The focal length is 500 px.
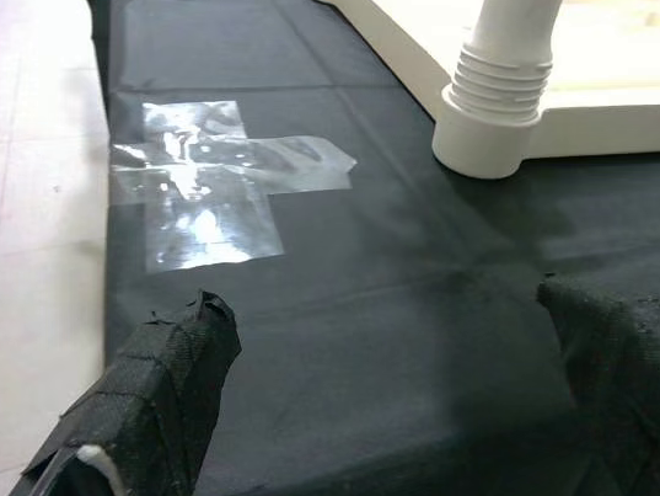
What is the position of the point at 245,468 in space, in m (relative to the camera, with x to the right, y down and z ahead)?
(-0.024, 0.062, 0.140)

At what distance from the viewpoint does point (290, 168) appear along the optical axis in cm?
25.7

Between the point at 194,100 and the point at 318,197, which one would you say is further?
the point at 194,100

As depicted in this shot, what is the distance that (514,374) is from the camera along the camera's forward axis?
169 mm

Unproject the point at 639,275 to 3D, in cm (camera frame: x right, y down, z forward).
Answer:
(14.0, 1.2, 21.9)

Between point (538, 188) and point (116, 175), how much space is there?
218 millimetres

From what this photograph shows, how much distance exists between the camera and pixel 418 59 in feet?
1.076

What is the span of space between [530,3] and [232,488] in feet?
0.730

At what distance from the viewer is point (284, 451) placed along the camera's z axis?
0.144 metres

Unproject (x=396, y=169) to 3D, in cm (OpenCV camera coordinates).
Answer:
(3.5, -4.1, 26.6)

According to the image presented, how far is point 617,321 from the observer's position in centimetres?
7.8

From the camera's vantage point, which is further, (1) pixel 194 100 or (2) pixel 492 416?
(1) pixel 194 100

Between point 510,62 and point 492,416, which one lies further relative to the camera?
point 510,62

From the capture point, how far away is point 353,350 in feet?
0.564

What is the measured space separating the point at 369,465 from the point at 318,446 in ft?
0.054

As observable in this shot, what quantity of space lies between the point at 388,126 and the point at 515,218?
0.101m

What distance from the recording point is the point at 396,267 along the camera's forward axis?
20.7cm

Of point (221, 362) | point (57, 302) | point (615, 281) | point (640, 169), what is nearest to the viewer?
point (221, 362)

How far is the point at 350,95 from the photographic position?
13.04 inches

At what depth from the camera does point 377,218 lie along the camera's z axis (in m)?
0.231

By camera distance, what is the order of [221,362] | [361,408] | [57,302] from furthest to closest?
[57,302] → [361,408] → [221,362]

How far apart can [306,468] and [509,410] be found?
0.068 m

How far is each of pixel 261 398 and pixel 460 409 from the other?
0.208 ft
